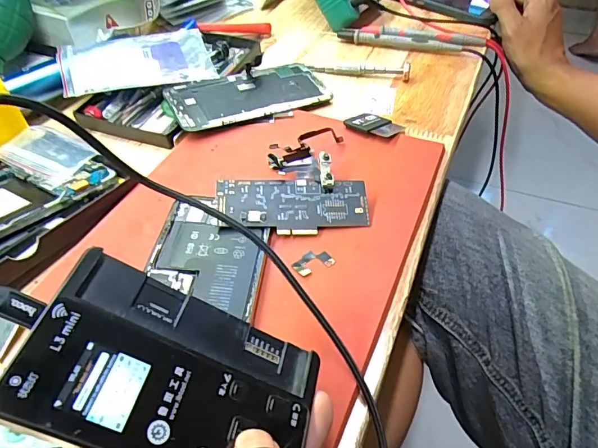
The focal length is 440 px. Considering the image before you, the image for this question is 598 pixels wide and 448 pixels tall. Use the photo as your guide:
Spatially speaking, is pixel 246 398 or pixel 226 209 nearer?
pixel 246 398

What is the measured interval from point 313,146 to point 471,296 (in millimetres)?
171

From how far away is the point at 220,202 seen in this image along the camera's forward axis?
0.286 m

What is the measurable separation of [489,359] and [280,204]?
0.212 metres

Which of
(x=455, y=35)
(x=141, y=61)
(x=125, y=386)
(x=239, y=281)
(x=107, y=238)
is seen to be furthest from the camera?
(x=455, y=35)

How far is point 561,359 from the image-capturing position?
1.121 ft

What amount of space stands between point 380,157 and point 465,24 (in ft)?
0.833

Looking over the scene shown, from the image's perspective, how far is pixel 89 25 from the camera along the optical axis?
46.3 cm

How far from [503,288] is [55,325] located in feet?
1.041

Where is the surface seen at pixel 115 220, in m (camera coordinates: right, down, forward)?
(-0.122, -0.002, 0.295)

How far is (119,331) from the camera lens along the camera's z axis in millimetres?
158

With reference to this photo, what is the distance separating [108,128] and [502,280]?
349mm

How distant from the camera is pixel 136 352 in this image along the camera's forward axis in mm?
158

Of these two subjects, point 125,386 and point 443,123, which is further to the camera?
point 443,123

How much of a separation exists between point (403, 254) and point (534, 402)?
0.182 meters

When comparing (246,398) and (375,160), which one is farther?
(375,160)

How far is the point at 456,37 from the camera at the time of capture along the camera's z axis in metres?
0.467

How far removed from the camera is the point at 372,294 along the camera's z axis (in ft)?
0.830

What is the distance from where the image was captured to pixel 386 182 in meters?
0.326

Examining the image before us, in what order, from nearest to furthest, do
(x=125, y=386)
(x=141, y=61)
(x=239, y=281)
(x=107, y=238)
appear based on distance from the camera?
(x=125, y=386)
(x=239, y=281)
(x=107, y=238)
(x=141, y=61)

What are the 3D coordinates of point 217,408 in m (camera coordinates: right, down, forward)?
(-0.030, 0.068, 0.162)

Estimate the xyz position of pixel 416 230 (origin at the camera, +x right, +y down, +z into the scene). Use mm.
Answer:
(77, 4, 291)

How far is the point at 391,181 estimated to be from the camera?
12.83 inches
